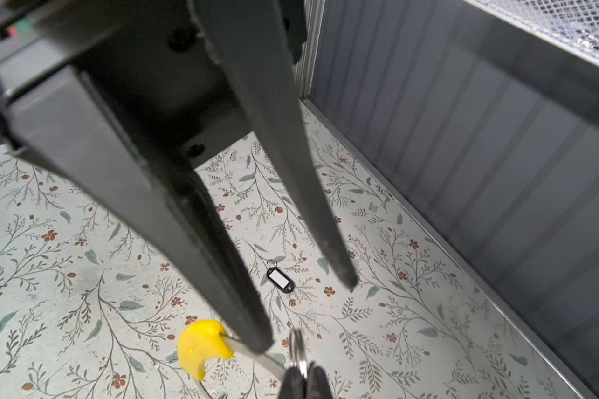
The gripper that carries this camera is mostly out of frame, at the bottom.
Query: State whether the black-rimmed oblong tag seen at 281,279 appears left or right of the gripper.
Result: Left.
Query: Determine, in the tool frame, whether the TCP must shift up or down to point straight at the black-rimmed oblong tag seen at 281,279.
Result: Down.
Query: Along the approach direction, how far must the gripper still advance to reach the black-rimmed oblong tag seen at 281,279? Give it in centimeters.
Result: Approximately 31.9 centimeters.
